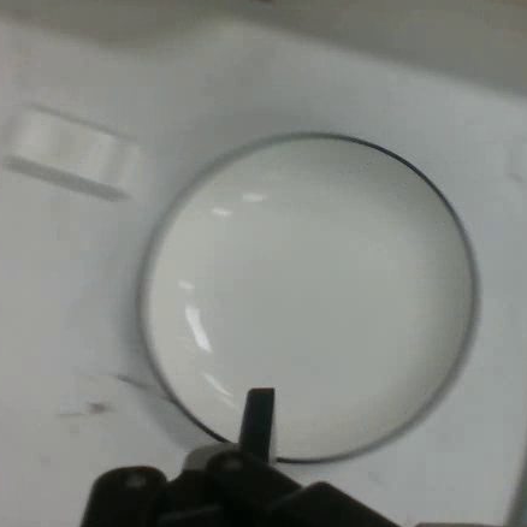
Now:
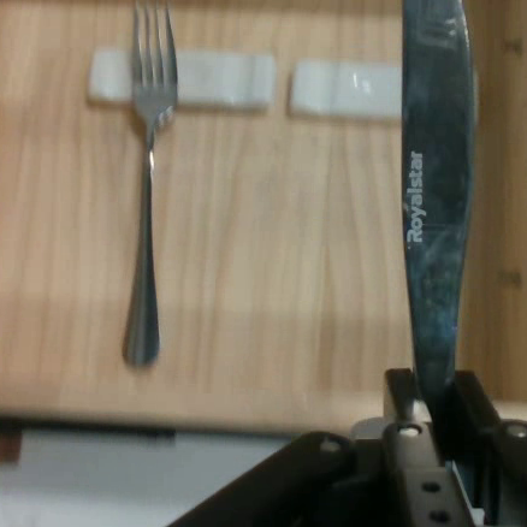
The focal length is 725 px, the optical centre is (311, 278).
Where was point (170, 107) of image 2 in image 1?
out of view
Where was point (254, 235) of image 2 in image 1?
out of view
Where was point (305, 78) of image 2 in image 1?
out of view
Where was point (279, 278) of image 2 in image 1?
out of view
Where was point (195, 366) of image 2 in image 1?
out of view
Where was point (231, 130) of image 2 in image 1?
out of view
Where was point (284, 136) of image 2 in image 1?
out of view
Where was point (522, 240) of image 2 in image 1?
out of view
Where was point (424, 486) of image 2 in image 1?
on the gripper
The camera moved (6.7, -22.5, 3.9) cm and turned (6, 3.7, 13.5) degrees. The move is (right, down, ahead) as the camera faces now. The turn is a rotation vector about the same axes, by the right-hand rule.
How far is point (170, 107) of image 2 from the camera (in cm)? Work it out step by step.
Same point in image 1: out of view, so can't triangulate
Depth ≈ 42.9 cm
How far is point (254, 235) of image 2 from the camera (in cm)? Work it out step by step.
Same point in image 1: out of view, so can't triangulate
Depth ≈ 42.0 cm
